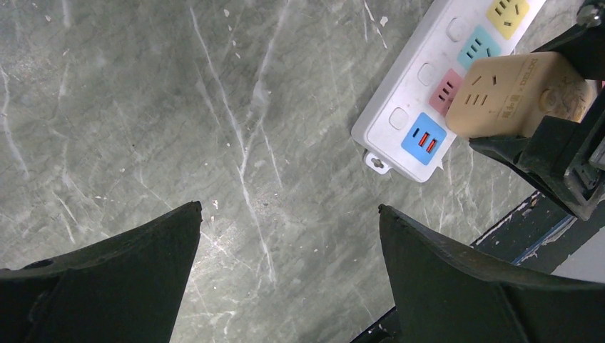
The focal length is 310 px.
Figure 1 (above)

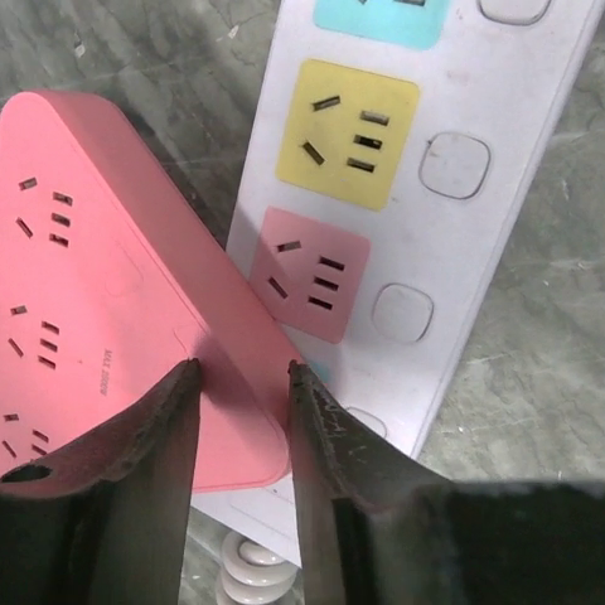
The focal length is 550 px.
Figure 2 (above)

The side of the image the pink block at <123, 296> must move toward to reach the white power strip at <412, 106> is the right.
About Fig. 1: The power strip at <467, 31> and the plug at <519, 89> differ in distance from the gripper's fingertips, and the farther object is the power strip.
